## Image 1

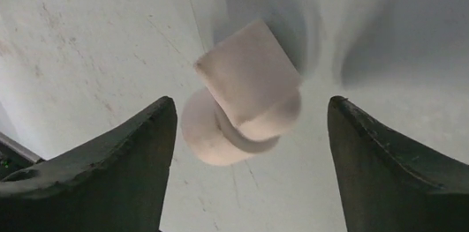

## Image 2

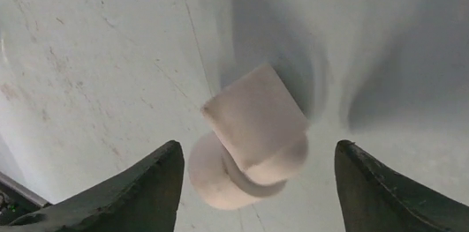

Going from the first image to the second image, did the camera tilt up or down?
Up.
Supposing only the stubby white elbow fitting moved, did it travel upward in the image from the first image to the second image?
No.
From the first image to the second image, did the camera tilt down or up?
Up.
